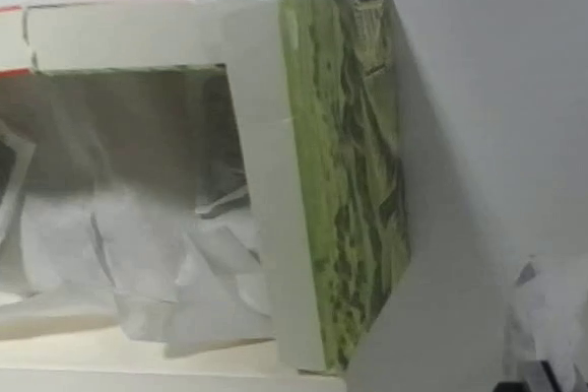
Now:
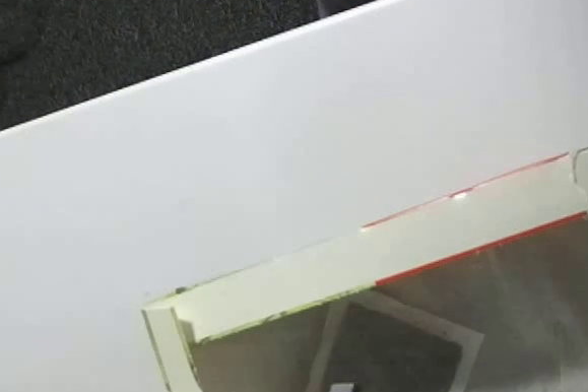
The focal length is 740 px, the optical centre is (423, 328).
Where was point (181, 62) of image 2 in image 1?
out of view
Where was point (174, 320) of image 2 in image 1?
out of view
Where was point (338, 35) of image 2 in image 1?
out of view
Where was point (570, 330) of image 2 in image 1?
[104, 158]
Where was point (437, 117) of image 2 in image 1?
out of view
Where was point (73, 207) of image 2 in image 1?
out of view
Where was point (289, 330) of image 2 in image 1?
out of view
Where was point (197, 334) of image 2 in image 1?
out of view
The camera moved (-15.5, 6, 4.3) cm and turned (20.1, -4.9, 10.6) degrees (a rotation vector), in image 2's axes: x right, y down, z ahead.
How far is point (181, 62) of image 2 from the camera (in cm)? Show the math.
Match in image 1: out of view, so can't triangulate
Depth by eye ≈ 135.1 cm
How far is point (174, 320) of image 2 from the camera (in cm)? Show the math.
Match in image 1: out of view, so can't triangulate
Depth by eye ≈ 25.2 cm
